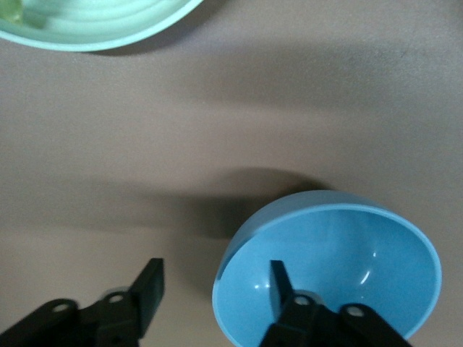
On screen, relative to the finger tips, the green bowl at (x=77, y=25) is higher.
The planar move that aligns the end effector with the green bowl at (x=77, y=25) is 7 cm left and 14 cm up.
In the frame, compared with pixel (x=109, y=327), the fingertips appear higher.
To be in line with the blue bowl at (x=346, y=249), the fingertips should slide 10 cm right.
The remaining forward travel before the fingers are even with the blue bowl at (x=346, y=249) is 5 cm.
